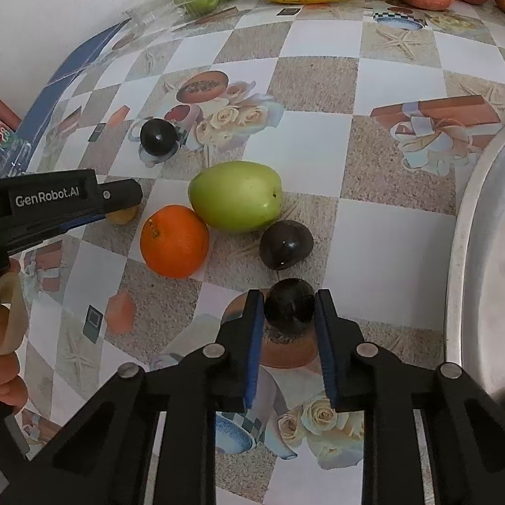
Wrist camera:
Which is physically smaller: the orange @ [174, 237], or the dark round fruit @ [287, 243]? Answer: dark round fruit
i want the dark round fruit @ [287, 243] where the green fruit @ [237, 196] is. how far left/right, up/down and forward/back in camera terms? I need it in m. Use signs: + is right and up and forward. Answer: [-0.023, 0.022, 0.001]
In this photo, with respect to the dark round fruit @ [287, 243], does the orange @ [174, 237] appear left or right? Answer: left
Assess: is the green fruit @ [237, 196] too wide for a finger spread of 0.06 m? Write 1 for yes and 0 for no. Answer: 0
